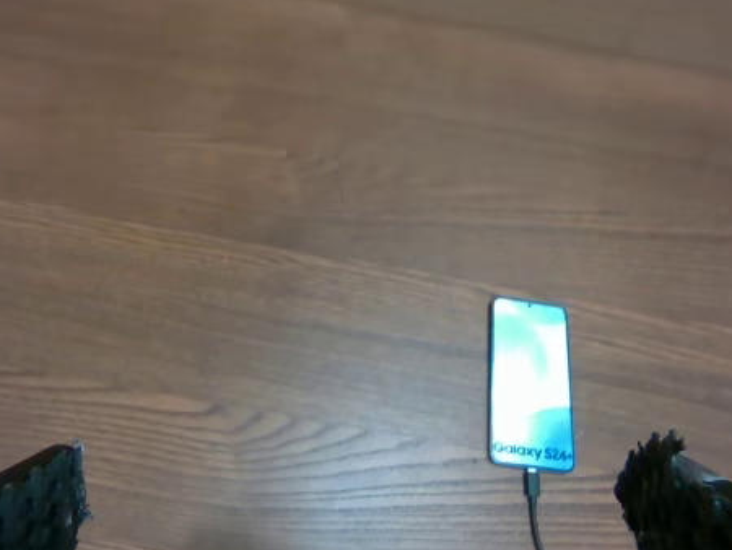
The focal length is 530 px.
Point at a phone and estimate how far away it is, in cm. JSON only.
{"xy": [531, 396], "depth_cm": 48.1}
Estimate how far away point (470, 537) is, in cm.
43.3
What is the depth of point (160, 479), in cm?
42.9
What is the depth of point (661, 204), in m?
0.59
